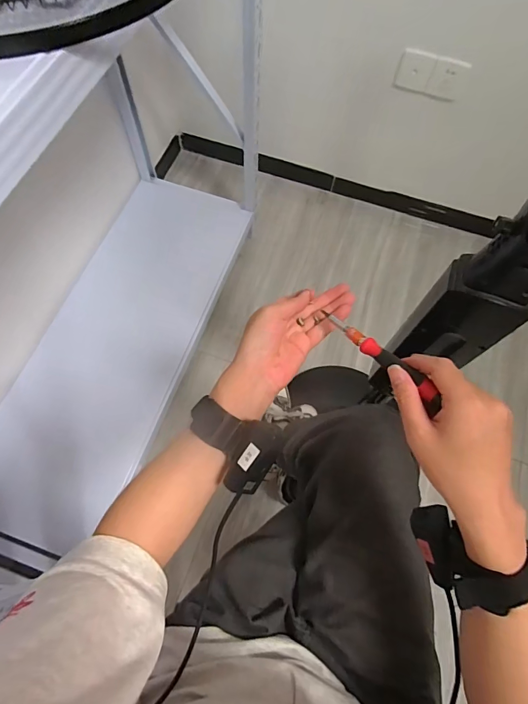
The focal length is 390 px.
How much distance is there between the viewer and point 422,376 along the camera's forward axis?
33.5 centimetres

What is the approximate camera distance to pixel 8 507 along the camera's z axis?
94.4 centimetres

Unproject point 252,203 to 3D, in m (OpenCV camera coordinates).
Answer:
(-0.037, -0.477, 1.259)

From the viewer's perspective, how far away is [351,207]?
4.930 feet

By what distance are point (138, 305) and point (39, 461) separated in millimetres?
497

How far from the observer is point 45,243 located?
1.05 m

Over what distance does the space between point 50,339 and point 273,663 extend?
3.046 ft

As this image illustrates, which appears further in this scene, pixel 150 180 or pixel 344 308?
pixel 150 180

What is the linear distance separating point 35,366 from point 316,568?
2.877ft

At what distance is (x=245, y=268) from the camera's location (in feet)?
4.40

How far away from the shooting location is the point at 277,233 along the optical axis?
1430 millimetres

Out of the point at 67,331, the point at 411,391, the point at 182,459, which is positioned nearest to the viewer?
the point at 411,391

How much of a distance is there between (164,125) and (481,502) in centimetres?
152.1

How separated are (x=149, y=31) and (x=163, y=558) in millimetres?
1420

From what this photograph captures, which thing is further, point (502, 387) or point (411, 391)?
point (502, 387)

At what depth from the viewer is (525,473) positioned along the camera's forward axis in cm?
113.2

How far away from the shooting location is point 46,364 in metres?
1.02

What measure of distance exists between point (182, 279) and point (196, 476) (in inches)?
39.90

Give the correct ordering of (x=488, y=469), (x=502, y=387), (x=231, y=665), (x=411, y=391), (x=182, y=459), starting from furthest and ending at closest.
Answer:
(x=502, y=387), (x=231, y=665), (x=182, y=459), (x=411, y=391), (x=488, y=469)

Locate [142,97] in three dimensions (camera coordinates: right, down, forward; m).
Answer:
(-0.400, -0.840, 1.296)

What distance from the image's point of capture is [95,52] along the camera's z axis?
1.326 ft

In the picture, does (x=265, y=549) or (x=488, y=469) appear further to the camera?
(x=265, y=549)

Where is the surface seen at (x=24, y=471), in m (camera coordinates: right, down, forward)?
(-0.590, 0.294, 0.968)
